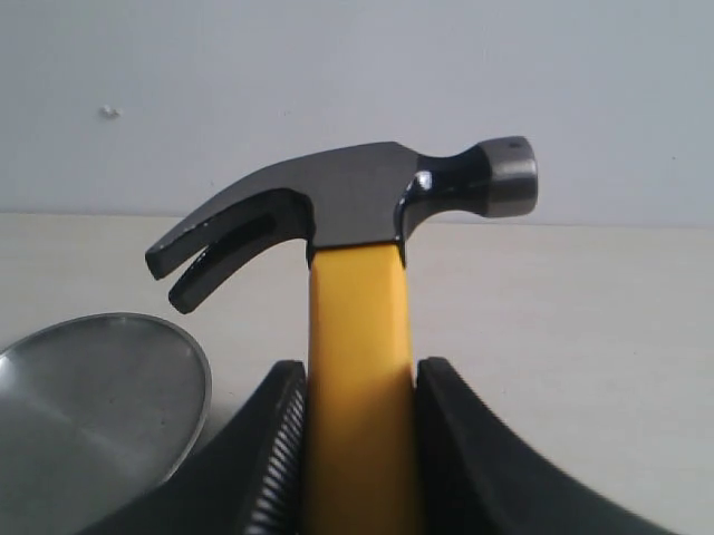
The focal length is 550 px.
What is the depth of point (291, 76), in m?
0.52
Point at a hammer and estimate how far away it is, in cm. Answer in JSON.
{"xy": [353, 201], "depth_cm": 11.9}
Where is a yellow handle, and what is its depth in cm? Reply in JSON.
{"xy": [363, 490], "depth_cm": 8.8}
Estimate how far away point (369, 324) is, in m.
0.10
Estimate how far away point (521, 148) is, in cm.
12.5
